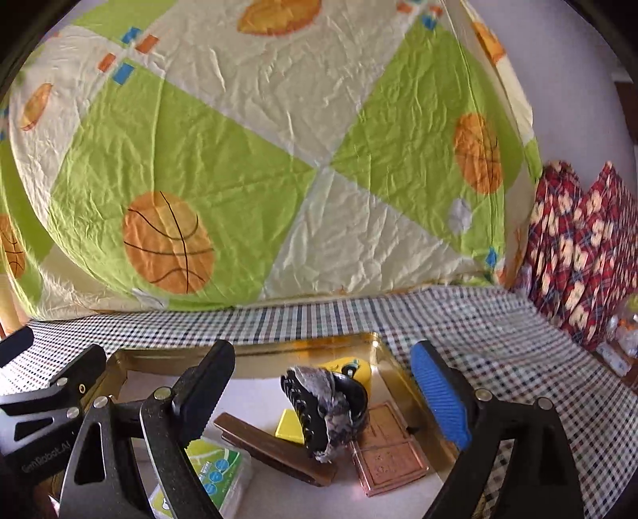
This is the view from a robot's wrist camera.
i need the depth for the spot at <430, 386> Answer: Around 8.7 cm
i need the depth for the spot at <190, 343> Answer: Around 29.7 cm
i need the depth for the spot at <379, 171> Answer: Around 33.7 cm
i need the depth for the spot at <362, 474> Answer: Around 11.9 cm
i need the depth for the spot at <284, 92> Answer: Around 27.4 cm
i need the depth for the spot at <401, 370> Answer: Around 18.2 cm
